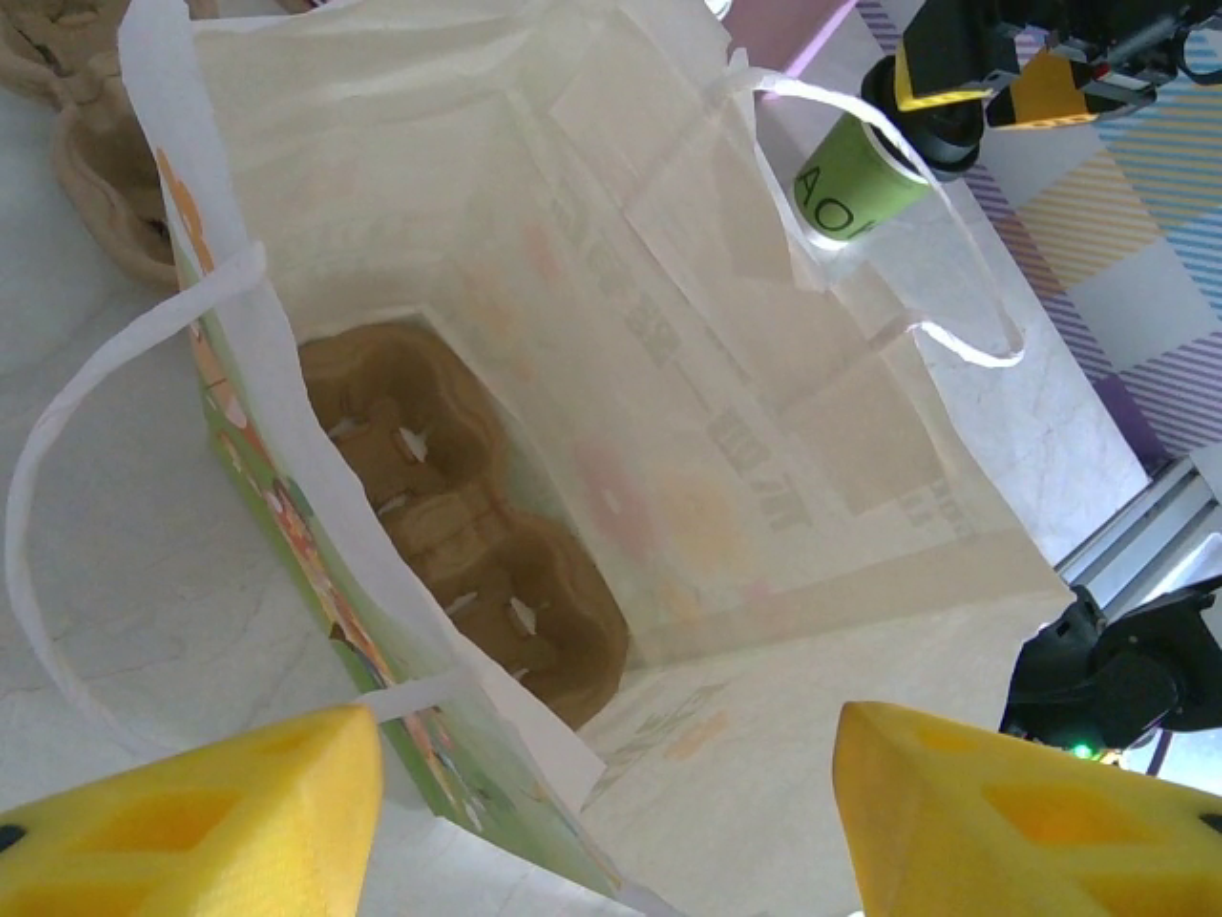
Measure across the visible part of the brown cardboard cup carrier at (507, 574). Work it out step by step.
True size: about 21.3 cm
Edge pixels: (356, 326), (592, 715)
Size in pixels = sqrt((592 - 356)^2 + (715 - 326)^2) = 455 px
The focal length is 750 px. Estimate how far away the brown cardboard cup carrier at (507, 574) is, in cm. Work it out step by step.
Distance from the camera = focal length * true size / size in pixels = 750 * 21.3 / 455 = 35.1 cm
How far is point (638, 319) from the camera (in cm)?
24.7
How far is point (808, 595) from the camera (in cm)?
24.7
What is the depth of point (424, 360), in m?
0.365
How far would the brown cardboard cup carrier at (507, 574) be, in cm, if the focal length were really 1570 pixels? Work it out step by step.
Distance from the camera = focal length * true size / size in pixels = 1570 * 21.3 / 455 = 73.5 cm
